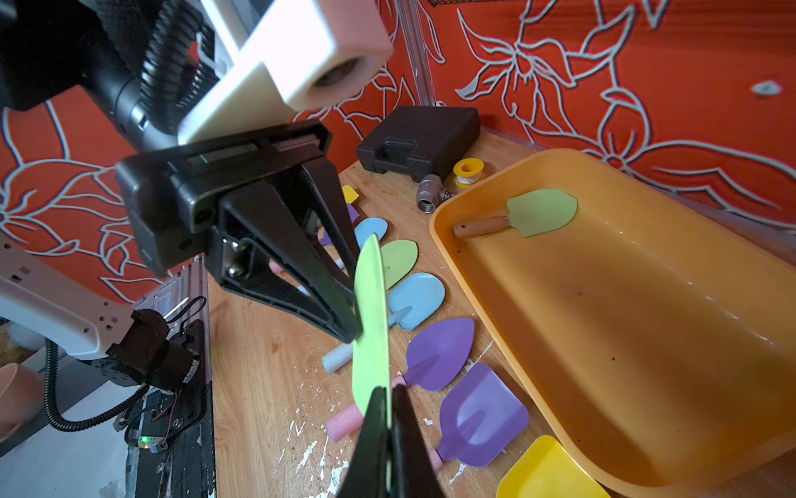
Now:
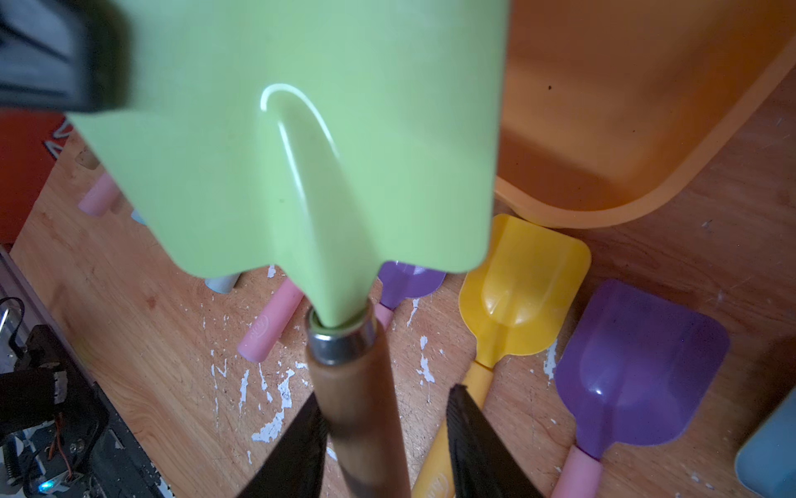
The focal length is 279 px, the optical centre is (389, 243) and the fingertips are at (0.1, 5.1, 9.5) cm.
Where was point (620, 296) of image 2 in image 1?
out of view
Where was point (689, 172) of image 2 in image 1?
[708, 483]
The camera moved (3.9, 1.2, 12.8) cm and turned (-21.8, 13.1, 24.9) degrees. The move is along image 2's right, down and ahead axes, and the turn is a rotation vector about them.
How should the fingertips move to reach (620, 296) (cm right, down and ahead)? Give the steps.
Same point in image 1: out of view, so can't triangulate
Depth by eye ≈ 17.8 cm
Right of the camera ≈ 14.8 cm
Down from the camera ≈ 3.2 cm
Offset = (right, down, depth) − fingertips = (14.8, 3.2, 17.8) − (0.1, 5.1, 9.5) = (14.7, -1.9, 8.3) cm
Would closing now pinch that exact spot? no
